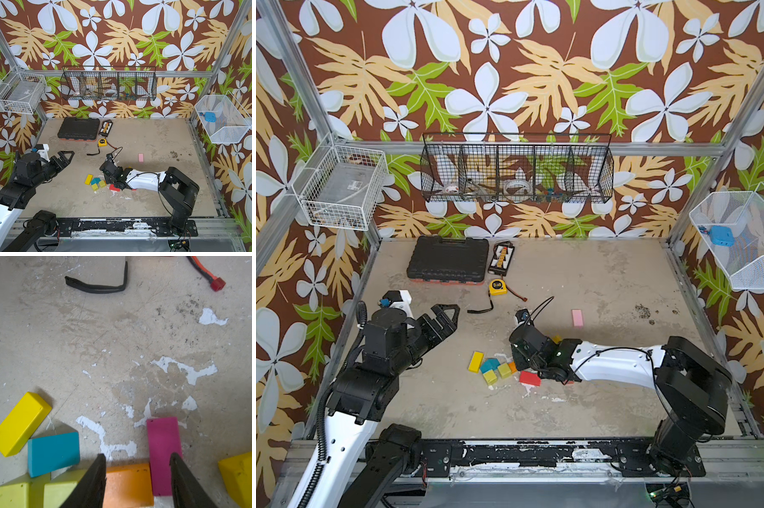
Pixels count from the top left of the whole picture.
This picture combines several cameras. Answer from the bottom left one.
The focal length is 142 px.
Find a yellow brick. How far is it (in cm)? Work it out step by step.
Location: (21, 424)
Edge pixels: (8, 415), (32, 434)
Span in pixels = √((32 − 8)² + (434 − 415)²) = 31 px
Real span ≈ 3.1 cm
Distance = focal length × real span ÷ span in pixels = 142 × 3.1 ÷ 31 = 14.2 cm
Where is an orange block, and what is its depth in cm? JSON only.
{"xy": [127, 485], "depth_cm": 12.4}
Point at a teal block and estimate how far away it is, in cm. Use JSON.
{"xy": [53, 453], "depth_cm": 13.3}
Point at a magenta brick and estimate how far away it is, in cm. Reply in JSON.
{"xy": [164, 452], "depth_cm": 12.6}
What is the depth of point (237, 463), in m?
0.117
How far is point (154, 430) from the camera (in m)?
0.131
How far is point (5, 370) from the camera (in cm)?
17.8
